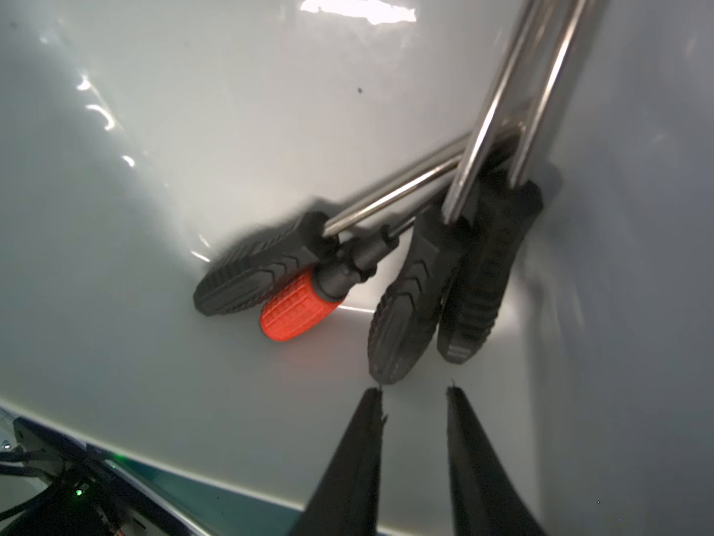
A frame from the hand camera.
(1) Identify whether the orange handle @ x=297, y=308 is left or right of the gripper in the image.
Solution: left
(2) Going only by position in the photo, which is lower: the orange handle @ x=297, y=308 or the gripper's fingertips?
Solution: the gripper's fingertips
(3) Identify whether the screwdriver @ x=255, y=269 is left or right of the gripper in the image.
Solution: left
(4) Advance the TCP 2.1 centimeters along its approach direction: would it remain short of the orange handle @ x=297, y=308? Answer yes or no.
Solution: yes
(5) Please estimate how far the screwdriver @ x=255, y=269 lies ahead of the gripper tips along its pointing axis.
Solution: ~4.0 centimeters
